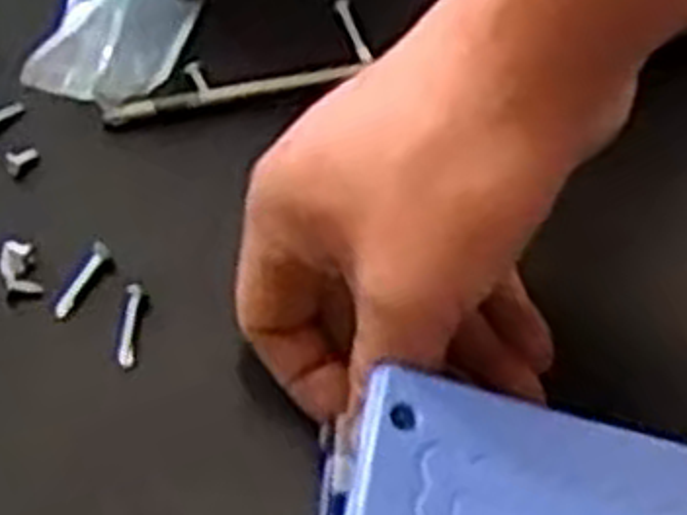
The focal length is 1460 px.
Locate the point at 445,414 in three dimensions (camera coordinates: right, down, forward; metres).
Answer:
(0.026, 0.040, 0.374)

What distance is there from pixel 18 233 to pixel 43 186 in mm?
19

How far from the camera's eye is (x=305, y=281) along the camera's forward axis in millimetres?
400

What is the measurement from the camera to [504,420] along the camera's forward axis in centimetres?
37.7

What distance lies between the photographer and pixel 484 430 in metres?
0.373

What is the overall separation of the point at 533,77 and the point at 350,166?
2.06 inches

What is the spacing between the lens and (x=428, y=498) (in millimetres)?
358

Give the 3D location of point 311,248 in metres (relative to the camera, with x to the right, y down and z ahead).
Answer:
(-0.009, -0.002, 0.387)

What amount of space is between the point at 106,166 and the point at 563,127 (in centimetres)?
17.2

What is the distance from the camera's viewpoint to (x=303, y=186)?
0.378 metres

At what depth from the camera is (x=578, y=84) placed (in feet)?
1.135

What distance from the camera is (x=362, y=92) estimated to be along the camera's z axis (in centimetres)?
37.2

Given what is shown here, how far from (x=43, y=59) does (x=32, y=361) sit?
0.104m

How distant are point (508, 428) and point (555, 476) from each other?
0.017 metres

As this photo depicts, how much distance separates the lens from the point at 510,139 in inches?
13.71

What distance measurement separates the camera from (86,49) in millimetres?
474

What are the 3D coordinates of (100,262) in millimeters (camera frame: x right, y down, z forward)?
(-73, 1, 438)

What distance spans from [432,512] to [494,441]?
0.027 meters
